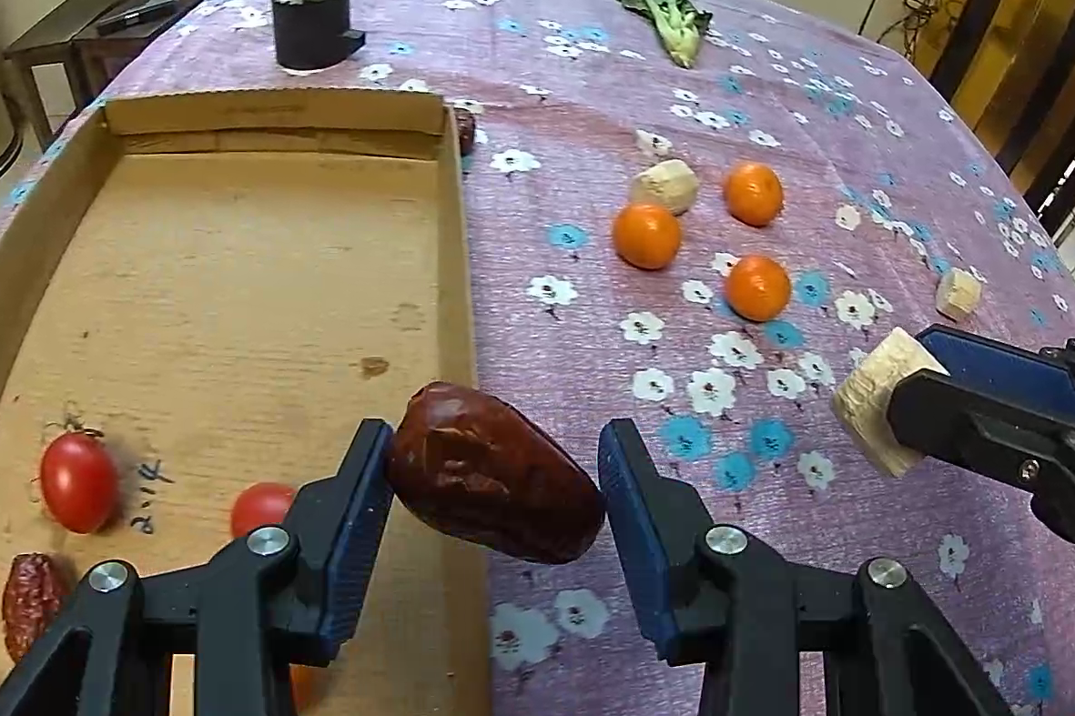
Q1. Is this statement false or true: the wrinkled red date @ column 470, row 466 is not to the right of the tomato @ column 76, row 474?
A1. false

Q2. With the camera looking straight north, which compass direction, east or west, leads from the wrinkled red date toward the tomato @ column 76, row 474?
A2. west

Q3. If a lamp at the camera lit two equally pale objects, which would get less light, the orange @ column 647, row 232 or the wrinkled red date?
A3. the orange

